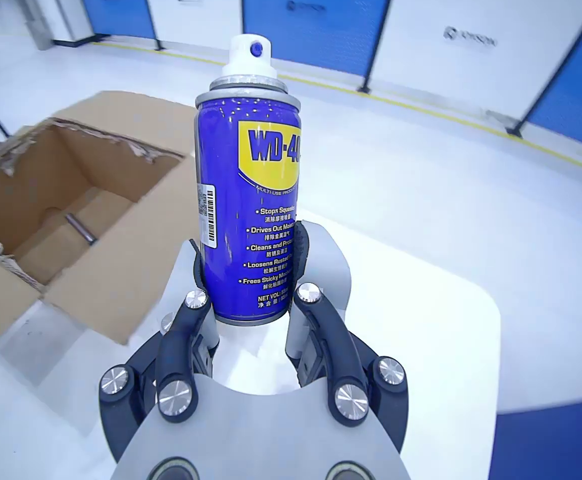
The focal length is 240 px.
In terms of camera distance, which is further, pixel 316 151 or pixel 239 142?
pixel 316 151

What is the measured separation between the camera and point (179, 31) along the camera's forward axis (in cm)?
284.9

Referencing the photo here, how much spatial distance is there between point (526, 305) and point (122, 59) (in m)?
4.506

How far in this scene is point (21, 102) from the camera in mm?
1959

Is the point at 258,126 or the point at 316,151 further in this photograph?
the point at 316,151

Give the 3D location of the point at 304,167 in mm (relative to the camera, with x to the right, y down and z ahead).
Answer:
(77, -506, 1693)

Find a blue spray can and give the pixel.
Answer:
(249, 198)

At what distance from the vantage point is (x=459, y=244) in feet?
4.643

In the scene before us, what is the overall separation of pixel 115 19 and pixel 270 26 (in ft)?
8.106

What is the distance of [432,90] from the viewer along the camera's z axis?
231.3cm

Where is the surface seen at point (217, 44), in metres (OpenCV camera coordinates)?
(-0.926, -2.440, 2.808)

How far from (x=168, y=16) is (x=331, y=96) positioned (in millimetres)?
2418

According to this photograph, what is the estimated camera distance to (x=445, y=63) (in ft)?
6.932

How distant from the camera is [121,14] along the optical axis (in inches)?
113.50

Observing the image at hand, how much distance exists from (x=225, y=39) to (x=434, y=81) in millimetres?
2408

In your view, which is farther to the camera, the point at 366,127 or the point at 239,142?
the point at 366,127

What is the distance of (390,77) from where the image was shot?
2377mm

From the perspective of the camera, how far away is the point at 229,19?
253.9 centimetres
